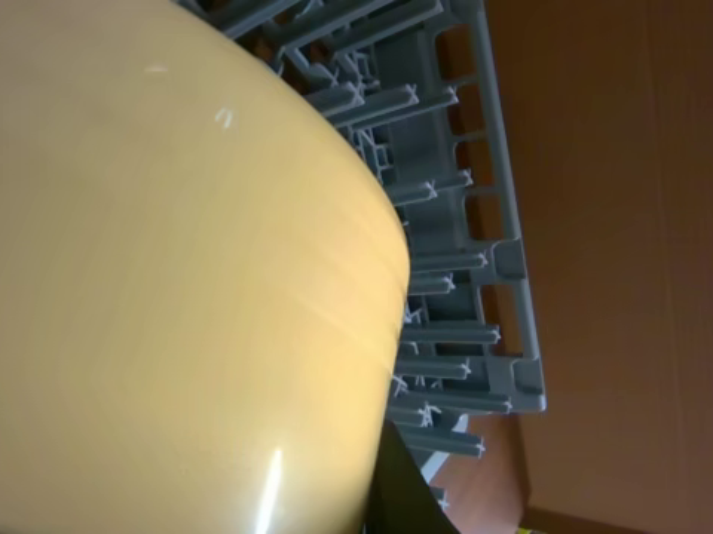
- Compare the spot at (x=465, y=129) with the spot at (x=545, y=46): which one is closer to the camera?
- the spot at (x=465, y=129)
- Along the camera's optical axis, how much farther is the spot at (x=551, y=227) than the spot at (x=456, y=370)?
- 19.0 cm
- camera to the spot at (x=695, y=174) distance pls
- 43.6 cm
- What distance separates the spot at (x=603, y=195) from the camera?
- 48.3 cm
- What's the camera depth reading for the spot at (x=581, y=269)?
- 51.8 cm
